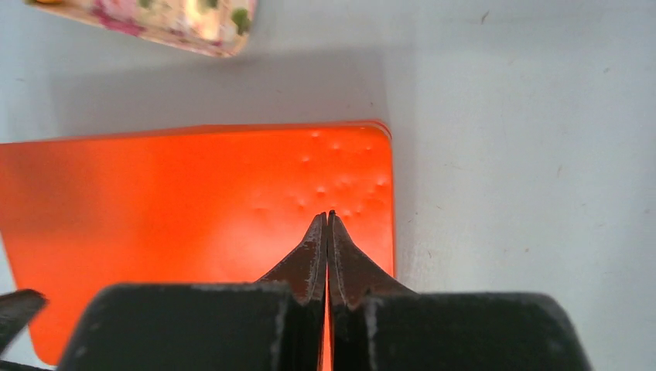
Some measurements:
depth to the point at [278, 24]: 0.260 m
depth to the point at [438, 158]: 0.262 m
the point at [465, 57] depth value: 0.243 m
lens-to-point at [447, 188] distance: 0.266 m
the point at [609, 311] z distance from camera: 0.265 m
